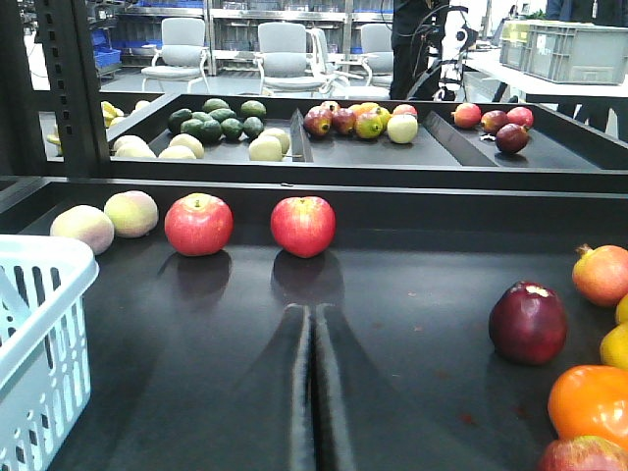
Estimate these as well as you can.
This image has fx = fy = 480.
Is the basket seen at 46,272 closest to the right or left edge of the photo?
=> Left
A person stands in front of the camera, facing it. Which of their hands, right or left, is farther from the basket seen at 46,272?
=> Left
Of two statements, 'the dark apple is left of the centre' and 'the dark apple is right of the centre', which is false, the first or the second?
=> The second
